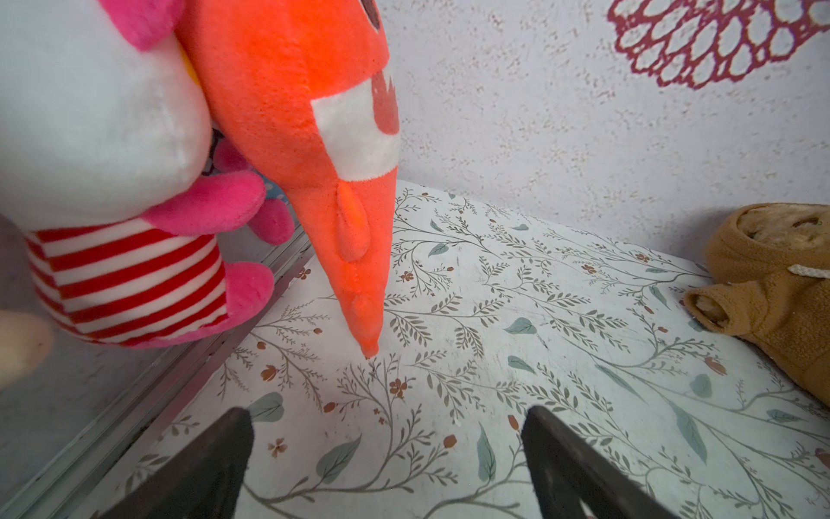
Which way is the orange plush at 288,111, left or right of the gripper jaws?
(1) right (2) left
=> 2
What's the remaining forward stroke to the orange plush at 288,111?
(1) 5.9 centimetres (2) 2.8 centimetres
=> 1
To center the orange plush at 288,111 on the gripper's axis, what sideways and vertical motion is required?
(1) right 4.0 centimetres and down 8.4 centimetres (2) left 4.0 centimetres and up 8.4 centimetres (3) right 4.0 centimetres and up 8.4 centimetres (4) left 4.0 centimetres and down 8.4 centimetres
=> 2
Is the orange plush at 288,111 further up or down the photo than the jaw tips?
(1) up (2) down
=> 1
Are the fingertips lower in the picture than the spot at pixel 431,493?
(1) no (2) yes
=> 1
